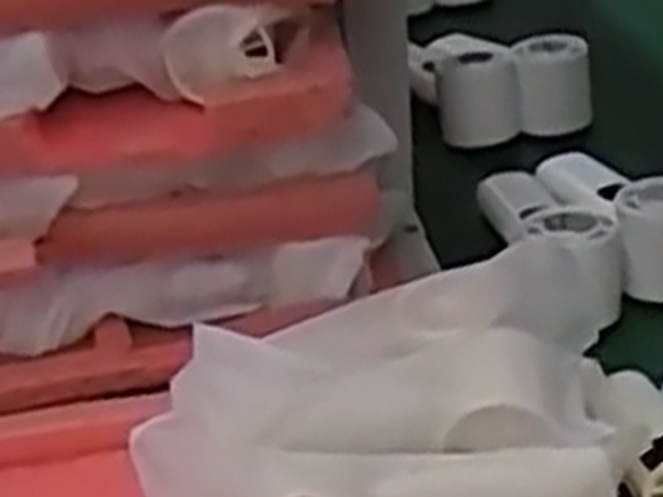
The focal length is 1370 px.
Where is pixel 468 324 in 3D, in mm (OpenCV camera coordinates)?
(62, 35, 627)

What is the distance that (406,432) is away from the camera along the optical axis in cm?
58.2

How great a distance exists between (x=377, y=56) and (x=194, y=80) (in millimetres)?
143

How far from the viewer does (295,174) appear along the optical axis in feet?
2.403

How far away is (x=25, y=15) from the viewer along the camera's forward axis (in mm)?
670

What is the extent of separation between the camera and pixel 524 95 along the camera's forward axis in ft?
3.172

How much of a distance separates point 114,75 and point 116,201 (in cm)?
6.5

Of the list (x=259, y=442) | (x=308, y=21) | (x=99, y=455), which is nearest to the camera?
(x=259, y=442)

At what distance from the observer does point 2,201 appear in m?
0.699

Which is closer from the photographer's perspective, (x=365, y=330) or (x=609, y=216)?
(x=365, y=330)

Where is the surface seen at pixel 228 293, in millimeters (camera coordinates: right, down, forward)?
(-58, 25, 768)

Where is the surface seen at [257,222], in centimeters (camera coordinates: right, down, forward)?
(-4.0, -1.4, 75.0)

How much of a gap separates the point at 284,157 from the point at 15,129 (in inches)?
5.49

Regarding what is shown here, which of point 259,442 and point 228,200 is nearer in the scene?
point 259,442

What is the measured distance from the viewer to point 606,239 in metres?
0.740

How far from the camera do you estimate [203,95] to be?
70.9 centimetres

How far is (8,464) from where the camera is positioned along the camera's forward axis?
665 mm

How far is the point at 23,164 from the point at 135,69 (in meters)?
0.078

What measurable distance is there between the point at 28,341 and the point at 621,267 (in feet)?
1.085

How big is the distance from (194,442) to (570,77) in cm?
52.2

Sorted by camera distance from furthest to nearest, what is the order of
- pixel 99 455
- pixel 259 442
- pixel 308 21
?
pixel 308 21 > pixel 99 455 > pixel 259 442

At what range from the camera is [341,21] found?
0.759 metres

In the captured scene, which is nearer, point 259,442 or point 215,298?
point 259,442
